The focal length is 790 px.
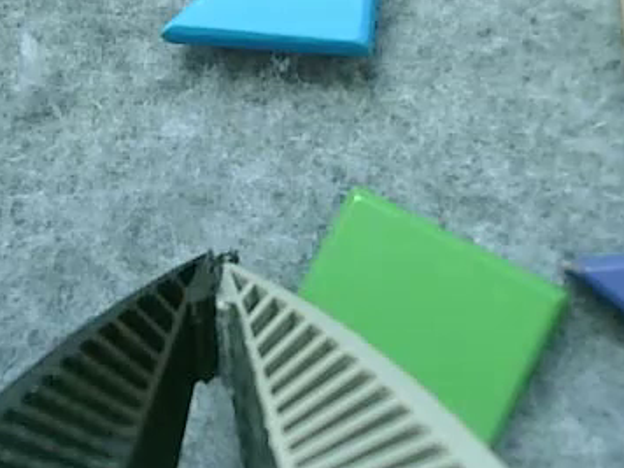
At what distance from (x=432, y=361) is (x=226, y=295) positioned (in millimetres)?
32

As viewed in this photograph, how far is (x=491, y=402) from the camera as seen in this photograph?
0.400 ft

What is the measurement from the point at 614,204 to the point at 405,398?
2.13 inches

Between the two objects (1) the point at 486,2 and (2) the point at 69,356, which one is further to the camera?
(1) the point at 486,2

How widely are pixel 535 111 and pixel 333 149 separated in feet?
0.106

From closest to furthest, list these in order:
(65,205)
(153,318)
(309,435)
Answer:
(309,435) → (153,318) → (65,205)

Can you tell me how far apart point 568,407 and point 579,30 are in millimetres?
59

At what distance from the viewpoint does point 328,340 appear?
0.349 ft

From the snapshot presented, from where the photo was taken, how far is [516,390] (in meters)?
0.122

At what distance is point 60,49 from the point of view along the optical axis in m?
0.135

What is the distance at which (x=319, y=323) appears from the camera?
0.357ft

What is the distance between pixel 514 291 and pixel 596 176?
24mm

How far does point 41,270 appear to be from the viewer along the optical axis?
0.137 m

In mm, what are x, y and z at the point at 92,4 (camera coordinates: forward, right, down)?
(134, -39, -40)

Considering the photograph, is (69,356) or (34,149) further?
(34,149)

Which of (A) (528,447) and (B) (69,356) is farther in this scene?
(A) (528,447)

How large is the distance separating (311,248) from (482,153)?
0.032 m

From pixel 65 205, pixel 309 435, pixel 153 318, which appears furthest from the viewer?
pixel 65 205

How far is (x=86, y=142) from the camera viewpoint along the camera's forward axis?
0.443 ft

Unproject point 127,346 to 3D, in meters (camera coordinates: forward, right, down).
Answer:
(0.107, -0.025, 0.015)

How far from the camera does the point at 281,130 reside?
132 millimetres

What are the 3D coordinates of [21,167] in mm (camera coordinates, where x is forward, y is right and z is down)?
(136, -51, -12)

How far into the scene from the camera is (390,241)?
12.3cm
